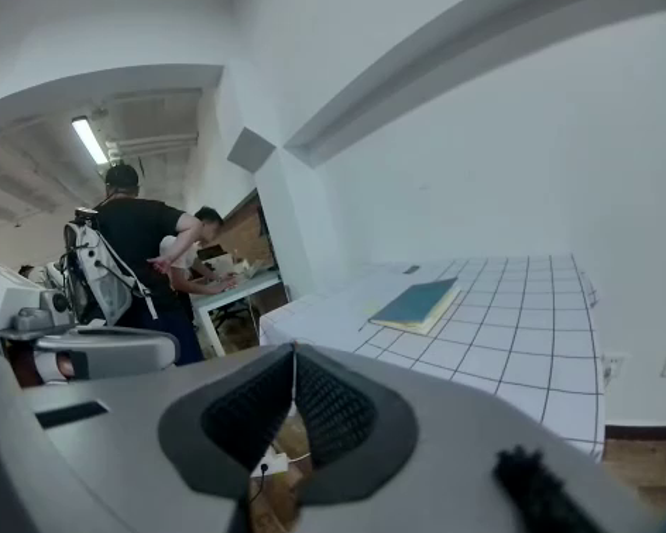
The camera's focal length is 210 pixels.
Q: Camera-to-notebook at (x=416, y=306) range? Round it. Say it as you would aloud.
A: Fifty centimetres
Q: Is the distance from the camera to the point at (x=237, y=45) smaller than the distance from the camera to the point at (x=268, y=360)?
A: No
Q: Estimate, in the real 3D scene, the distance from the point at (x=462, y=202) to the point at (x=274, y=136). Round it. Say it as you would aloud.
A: Ninety-five centimetres
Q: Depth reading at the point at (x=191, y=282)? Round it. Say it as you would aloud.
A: One hundred twenty-two centimetres
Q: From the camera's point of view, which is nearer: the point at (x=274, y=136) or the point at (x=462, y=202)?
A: The point at (x=462, y=202)
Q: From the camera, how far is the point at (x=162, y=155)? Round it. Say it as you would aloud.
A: Two hundred seventy centimetres
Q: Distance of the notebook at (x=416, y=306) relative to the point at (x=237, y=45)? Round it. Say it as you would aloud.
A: One hundred sixty-four centimetres
